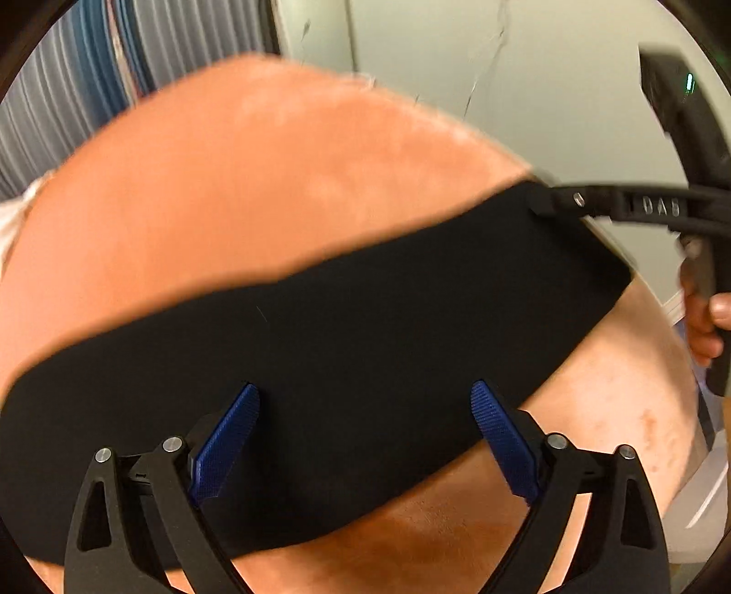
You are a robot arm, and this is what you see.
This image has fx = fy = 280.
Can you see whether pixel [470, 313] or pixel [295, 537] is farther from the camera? Pixel [470, 313].
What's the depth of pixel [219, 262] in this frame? Around 197 millimeters.
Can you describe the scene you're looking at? A long piece of black fabric lies across an orange, bed-like surface, with my two blue-padded fingers in front of it. On the right, a hand holds another black gripper whose tip is at the end of the fabric. Behind are a pale wall with cracks and some grey and blue hanging fabric.
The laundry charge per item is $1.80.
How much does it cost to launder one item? $1.80
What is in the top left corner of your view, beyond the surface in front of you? Grey and blue curtain-like fabric
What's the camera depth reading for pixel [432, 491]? Around 121 millimeters.
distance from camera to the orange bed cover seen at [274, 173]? Around 249 millimeters.
